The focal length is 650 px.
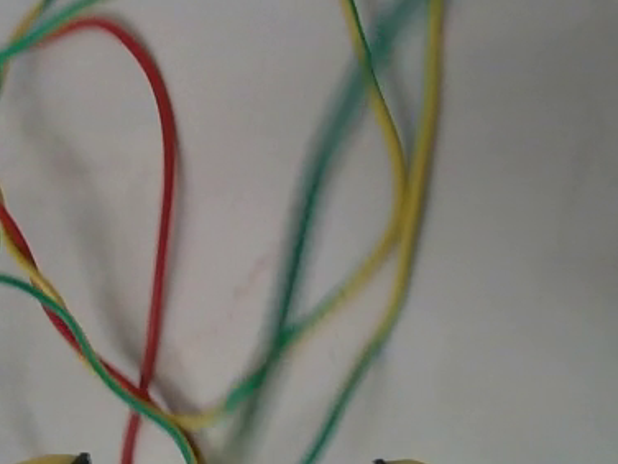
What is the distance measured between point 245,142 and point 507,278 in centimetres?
7.4

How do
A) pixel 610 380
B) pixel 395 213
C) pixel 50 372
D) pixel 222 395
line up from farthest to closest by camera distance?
1. pixel 50 372
2. pixel 222 395
3. pixel 395 213
4. pixel 610 380

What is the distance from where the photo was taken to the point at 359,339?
15.3 centimetres

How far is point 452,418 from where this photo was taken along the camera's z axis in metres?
0.142

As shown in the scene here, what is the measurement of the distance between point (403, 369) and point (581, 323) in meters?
0.038

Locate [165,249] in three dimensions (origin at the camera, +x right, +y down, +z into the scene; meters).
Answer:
(-0.042, 0.005, 0.184)

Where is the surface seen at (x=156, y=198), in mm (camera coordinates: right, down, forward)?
(-45, -10, 186)

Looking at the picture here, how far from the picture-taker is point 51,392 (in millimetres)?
208

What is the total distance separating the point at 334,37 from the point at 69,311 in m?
0.120

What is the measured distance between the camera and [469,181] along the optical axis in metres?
0.142

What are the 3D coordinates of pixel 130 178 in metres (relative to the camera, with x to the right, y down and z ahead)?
(-0.054, -0.016, 0.192)

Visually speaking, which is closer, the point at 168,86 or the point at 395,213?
the point at 395,213

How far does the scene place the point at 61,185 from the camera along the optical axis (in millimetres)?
208

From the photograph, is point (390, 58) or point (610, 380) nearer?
point (610, 380)

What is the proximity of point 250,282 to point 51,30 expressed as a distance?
11.8 cm

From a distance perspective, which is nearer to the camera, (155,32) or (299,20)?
(299,20)

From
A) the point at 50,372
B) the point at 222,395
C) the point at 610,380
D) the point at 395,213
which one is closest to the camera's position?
the point at 610,380

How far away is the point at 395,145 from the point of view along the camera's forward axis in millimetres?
151

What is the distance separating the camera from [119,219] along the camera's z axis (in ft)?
0.636

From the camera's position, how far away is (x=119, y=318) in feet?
0.632

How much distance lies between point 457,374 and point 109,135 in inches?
4.90

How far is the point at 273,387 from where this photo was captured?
0.540 feet

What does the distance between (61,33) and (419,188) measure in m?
0.137
